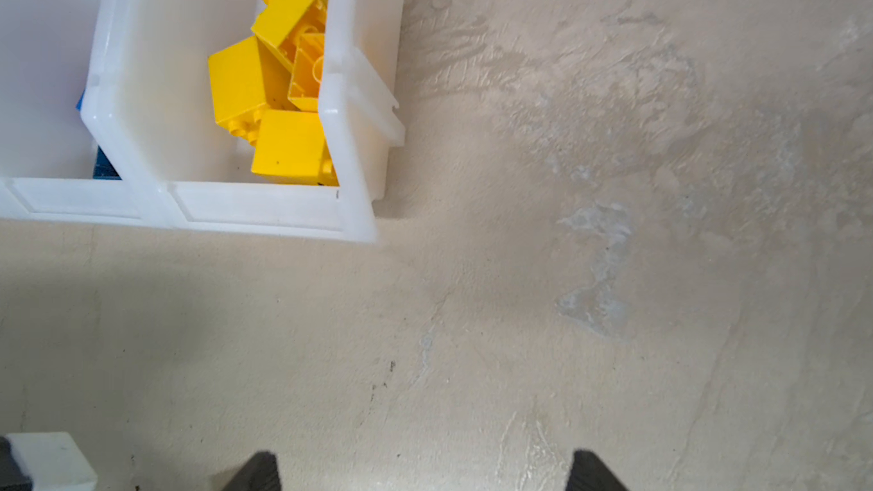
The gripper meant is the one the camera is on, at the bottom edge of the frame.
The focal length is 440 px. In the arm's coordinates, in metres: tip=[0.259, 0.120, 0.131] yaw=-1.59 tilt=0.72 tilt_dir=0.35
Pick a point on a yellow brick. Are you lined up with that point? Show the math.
Yellow brick: at (248, 76)
Where the gripper would land if it went straight down: (493, 400)
Gap right in the picture ≈ -0.117 m
Gap up in the picture ≈ 0.154 m
Picture right, in the arm's axes = (cos(yaw), sin(yaw)) = (cos(-1.59), sin(-1.59)) = (-0.019, -1.000)
Picture up, in the arm's axes = (-sin(yaw), cos(yaw)) = (1.000, -0.019)
Move = gap right · picture right + gap up · picture up = -0.117 · (-0.019, -1.000) + 0.154 · (1.000, -0.019) = (0.156, 0.114) m
Goal = tip + move = (0.259, 0.120) + (0.156, 0.114) = (0.415, 0.234) m
Length of the move = √(0.156² + 0.114²) = 0.193 m
Lined up (within 0.02 m)? 0.193 ≥ 0.02, so no
